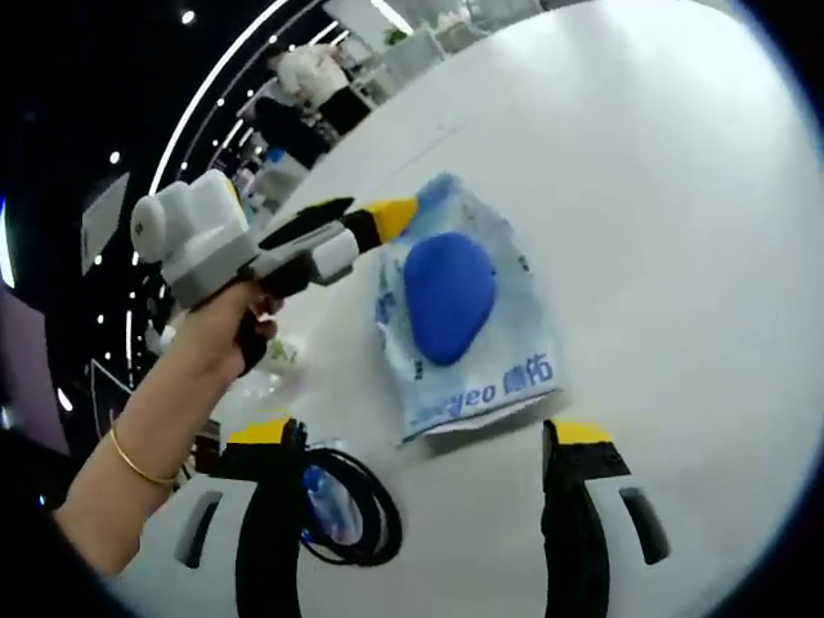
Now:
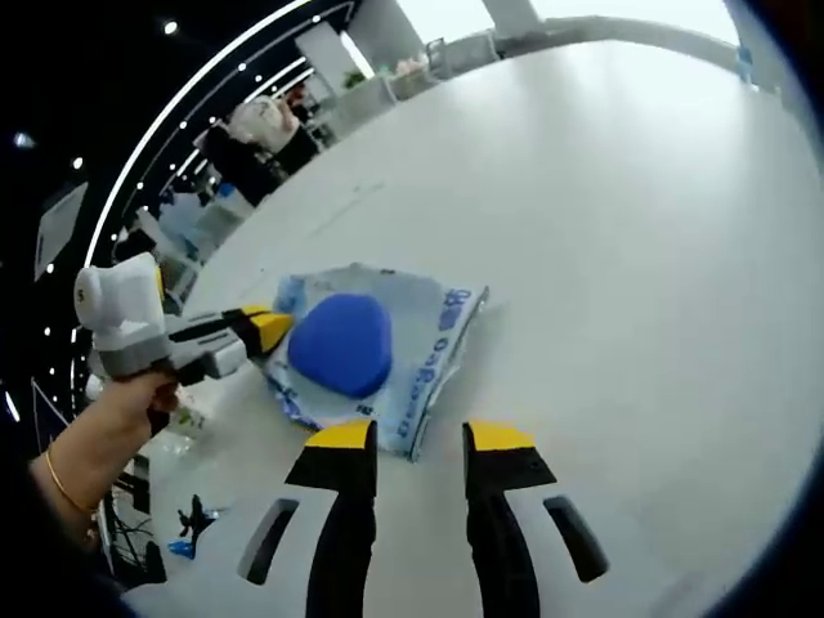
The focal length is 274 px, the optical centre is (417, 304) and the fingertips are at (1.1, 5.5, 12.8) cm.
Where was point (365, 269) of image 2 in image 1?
[466, 193]
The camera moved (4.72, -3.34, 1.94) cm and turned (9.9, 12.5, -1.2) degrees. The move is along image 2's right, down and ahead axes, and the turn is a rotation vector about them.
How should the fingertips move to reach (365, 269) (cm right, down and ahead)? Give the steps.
In image 1: (466, 193)
Lens distortion: too large to triangulate
Depth by eye: about 20.5 cm
Right of the camera = (x - centre x) * depth / focal length = (365 - 417) * 20.5 / 274 = -3.9 cm
Down from the camera = (y - centre y) * depth / focal length = (269 - 304) * 20.5 / 274 = -2.6 cm
Offset = (right, down, depth) - fingertips = (-3.9, -2.6, 20.5) - (1.1, 5.5, 12.8) = (-5.0, -8.1, 7.7) cm
Between the fingers? no
